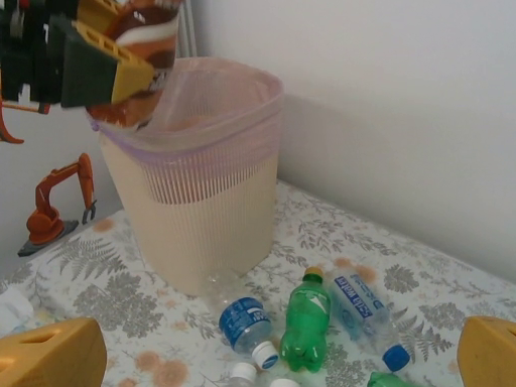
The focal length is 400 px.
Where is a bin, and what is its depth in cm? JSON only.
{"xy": [208, 224], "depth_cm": 54.8}
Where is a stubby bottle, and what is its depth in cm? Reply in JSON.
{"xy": [243, 323], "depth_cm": 52.4}
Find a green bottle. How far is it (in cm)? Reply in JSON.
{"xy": [308, 325], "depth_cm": 53.0}
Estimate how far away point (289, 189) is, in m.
0.87
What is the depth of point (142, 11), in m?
0.30
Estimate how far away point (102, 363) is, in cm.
9.5
